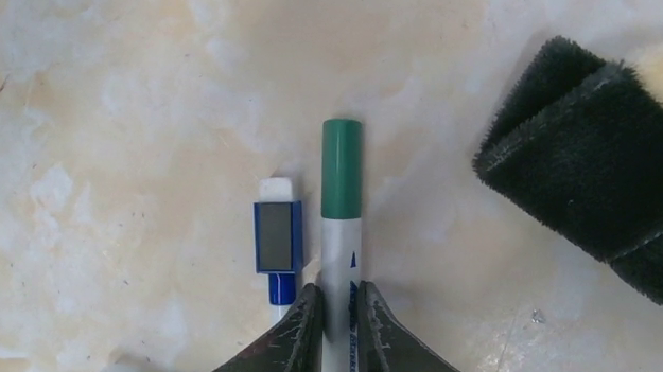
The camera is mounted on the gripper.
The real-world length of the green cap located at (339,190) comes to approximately 3.0 centimetres.
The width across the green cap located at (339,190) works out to 1.2 centimetres.
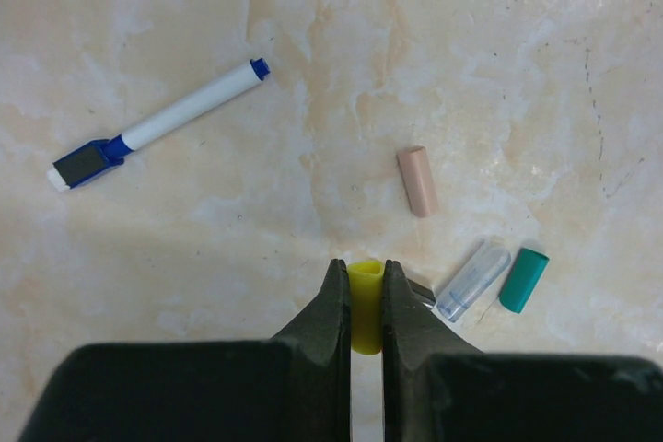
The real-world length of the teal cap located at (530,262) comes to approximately 3.1 centimetres.
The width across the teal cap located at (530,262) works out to 1.3 centimetres.
